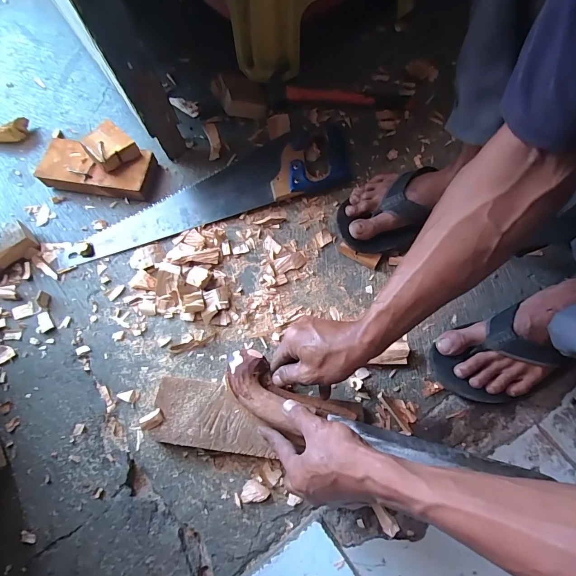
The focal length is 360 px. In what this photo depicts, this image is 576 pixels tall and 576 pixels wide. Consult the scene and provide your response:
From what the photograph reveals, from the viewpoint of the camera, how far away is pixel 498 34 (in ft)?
1.093

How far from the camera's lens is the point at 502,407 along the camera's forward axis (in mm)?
485

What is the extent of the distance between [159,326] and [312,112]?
445mm

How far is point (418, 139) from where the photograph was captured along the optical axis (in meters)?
0.620

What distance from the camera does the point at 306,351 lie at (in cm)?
38.7

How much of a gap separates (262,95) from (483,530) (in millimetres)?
643

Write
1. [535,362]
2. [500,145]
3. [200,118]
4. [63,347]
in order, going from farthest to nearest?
[200,118] → [63,347] → [535,362] → [500,145]

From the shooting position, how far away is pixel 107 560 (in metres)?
0.449

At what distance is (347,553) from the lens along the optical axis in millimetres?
436

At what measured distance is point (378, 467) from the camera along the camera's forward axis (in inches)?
12.42

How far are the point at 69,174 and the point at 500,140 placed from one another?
0.597 m

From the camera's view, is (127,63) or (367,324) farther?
(127,63)

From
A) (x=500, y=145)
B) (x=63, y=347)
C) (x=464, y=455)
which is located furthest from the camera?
(x=63, y=347)

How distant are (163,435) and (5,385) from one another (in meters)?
0.249

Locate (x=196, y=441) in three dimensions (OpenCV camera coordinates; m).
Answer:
(-0.116, 0.197, 0.460)

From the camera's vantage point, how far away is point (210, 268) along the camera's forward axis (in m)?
0.553

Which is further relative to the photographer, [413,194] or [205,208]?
[205,208]

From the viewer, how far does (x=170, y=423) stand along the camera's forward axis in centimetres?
46.6

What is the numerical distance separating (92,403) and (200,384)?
0.524ft

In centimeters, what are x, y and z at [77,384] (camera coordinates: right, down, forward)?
(-29.8, 13.7, 51.0)

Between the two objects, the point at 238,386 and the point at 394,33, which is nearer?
the point at 238,386

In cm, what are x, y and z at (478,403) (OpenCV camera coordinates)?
(25.6, 15.5, 48.5)

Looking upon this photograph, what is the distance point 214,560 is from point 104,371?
0.942ft
